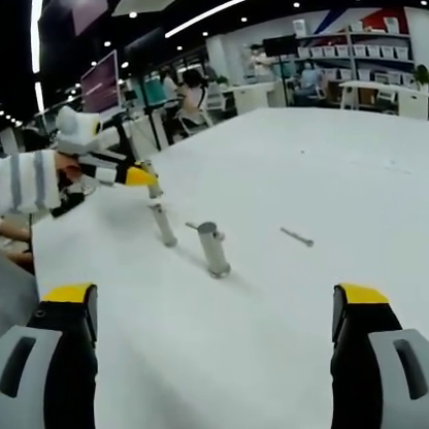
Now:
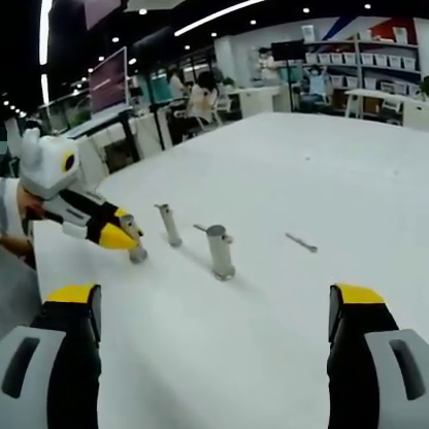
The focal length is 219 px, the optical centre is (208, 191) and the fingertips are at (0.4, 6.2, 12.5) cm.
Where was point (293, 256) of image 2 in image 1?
[289, 252]
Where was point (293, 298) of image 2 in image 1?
[290, 294]
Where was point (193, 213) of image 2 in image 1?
[188, 212]
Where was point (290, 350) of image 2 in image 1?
[288, 347]
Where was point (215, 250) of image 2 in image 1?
[207, 247]
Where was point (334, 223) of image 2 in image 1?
[330, 215]
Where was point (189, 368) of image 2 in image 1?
[186, 368]
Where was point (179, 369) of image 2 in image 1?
[177, 369]
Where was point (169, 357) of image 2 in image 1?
[166, 357]
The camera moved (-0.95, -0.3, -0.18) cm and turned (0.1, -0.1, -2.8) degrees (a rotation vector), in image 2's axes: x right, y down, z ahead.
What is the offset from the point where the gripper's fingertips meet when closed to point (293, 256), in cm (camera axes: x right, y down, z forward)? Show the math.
In image 1: (289, 252)
Lens distortion: too large to triangulate
Estimated depth ≈ 23.6 cm
Right of the camera ≈ 10.0 cm
Down from the camera ≈ 7.7 cm
From the fingertips = (right, down, depth) - fingertips = (10.0, 7.7, 23.6) - (0.4, 6.2, 12.5) = (9.6, 1.5, 11.1) cm
Would closing now pinch that exact spot? no
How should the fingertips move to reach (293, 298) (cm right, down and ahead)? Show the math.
In image 1: (290, 294)
Lens distortion: too large to triangulate
Estimated depth ≈ 18.7 cm
Right of the camera ≈ 8.4 cm
Down from the camera ≈ 10.7 cm
From the fingertips = (right, down, depth) - fingertips = (8.4, 10.7, 18.7) - (0.4, 6.2, 12.5) = (8.0, 4.5, 6.2) cm
Would closing now pinch that exact spot? no
